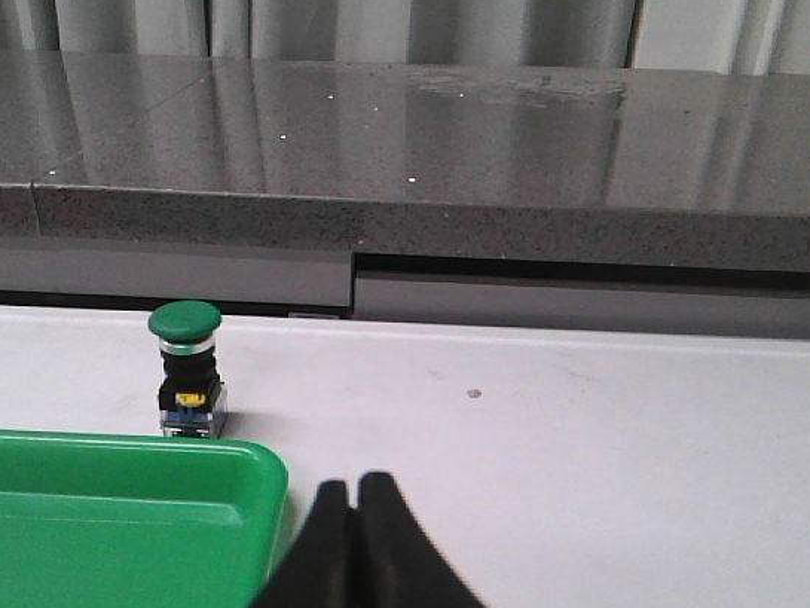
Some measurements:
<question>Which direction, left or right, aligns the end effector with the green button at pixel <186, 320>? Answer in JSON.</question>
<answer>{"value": "left"}</answer>
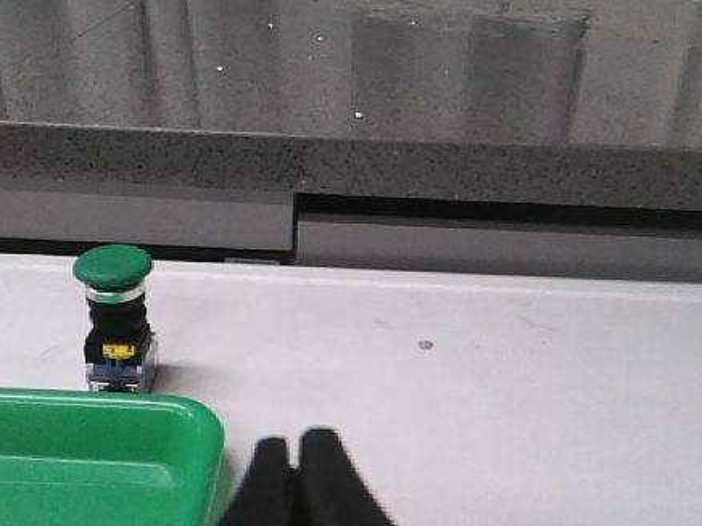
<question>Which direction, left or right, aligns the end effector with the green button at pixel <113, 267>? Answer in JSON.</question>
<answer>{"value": "left"}</answer>
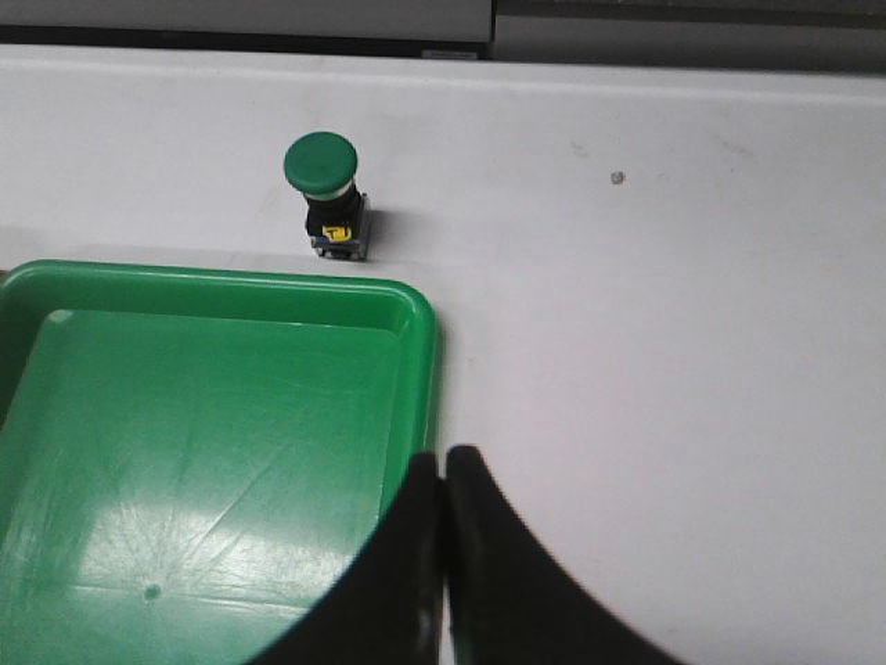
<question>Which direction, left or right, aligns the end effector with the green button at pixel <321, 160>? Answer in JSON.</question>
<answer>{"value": "left"}</answer>
